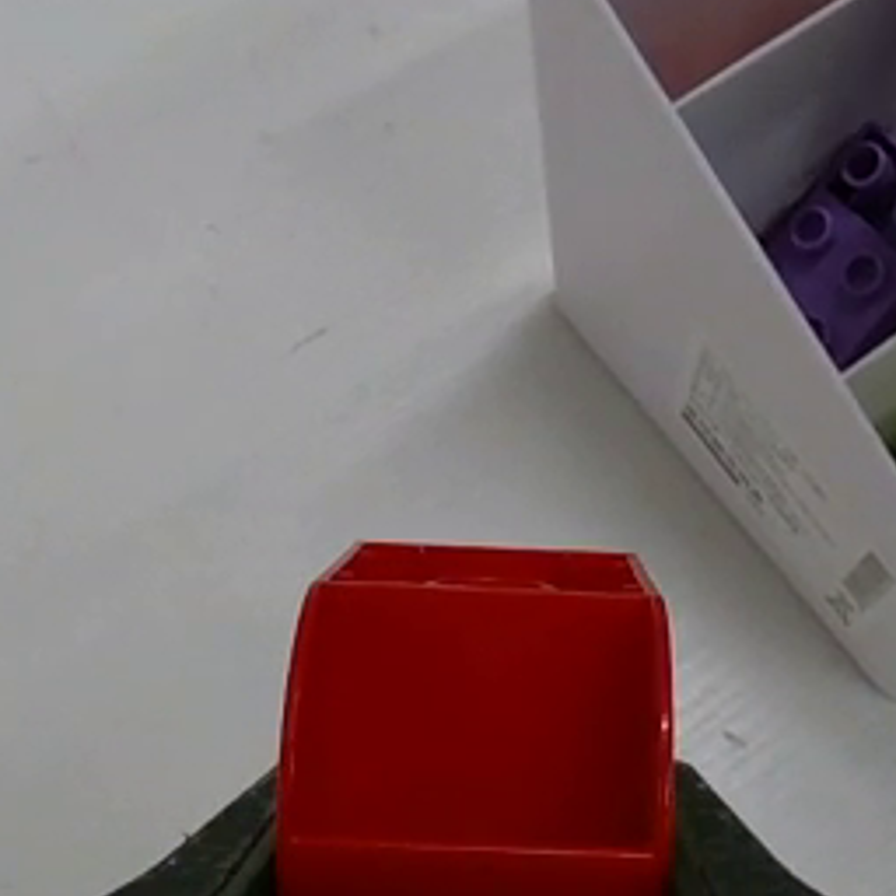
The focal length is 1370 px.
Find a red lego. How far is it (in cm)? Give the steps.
Location: (470, 757)
Edges: (279, 771), (674, 788)
Size in pixels = sqrt((674 - 279)^2 + (788 - 771)^2) = 395 px
Actual size ≈ 3.4 cm
Distance from the camera = focal length * actual size / size in pixels = 1370 * 3.4 / 395 = 11.8 cm
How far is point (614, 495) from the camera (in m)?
0.335
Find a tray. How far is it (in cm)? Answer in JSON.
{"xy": [715, 379], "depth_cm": 28.5}
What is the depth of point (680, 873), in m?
0.111
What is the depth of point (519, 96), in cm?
37.4
